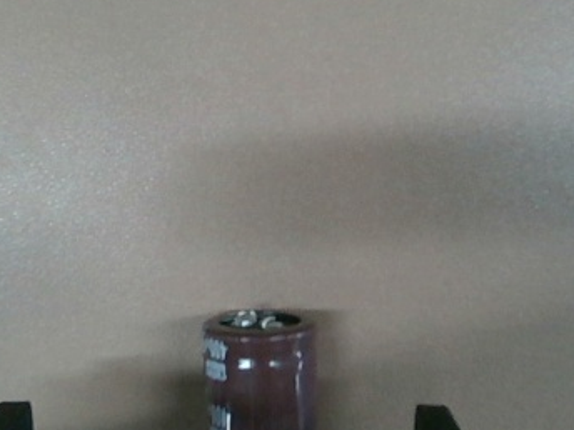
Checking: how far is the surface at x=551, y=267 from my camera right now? 18.3 centimetres
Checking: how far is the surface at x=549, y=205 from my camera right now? 18.2 centimetres
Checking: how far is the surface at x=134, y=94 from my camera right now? 17.9 centimetres
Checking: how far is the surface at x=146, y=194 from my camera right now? 18.1 centimetres
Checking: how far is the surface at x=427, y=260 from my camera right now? 18.3 centimetres
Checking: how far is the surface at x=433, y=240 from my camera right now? 18.3 centimetres
